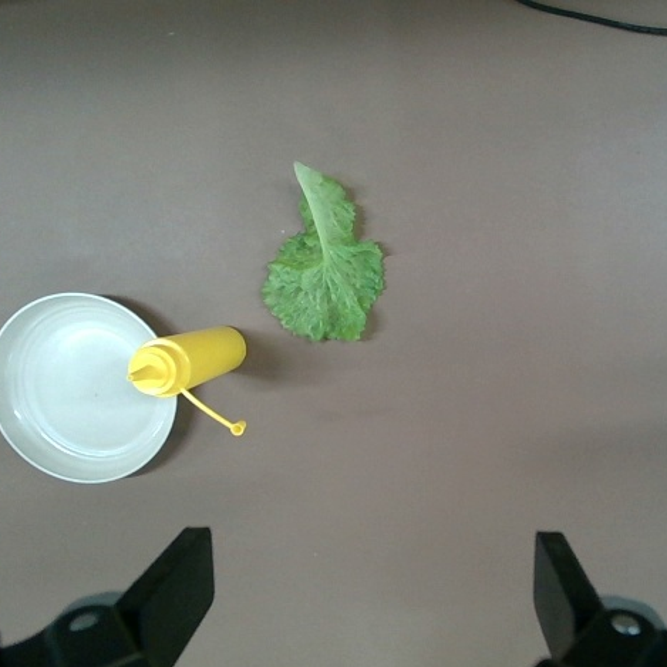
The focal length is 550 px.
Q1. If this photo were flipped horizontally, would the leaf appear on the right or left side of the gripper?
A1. right

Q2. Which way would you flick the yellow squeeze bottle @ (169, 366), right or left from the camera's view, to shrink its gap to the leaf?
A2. right

